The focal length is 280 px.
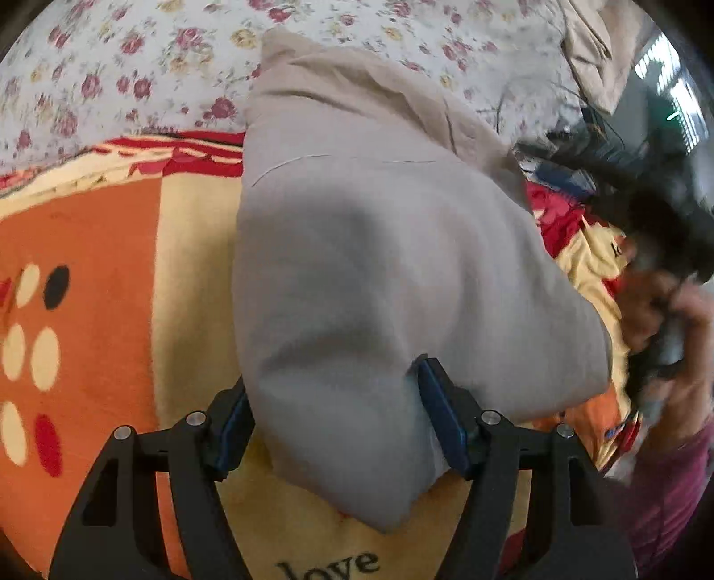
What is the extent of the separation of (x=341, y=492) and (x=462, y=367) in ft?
0.249

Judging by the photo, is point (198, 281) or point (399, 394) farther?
point (198, 281)

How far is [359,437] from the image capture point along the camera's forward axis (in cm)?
8.3

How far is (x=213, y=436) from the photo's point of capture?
66 millimetres

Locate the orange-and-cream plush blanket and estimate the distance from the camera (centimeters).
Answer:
[112, 268], 12.5 centimeters

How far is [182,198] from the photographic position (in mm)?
172

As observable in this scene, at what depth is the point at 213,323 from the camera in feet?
0.445

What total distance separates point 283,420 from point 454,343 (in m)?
0.080

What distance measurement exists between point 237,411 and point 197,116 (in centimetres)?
26.5

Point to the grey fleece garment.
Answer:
(384, 250)

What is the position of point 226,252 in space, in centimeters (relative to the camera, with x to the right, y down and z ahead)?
(-7.5, -2.5, 16.2)

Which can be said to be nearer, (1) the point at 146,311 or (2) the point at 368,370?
(2) the point at 368,370

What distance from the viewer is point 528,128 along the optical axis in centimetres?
35.3

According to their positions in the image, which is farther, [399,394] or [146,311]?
[146,311]

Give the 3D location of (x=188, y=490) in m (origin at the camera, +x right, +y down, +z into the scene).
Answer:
(-0.037, 0.046, 0.044)

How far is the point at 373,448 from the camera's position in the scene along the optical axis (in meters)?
0.083

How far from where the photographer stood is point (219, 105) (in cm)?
20.0

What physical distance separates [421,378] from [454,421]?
0.087 ft

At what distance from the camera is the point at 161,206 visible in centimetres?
16.2
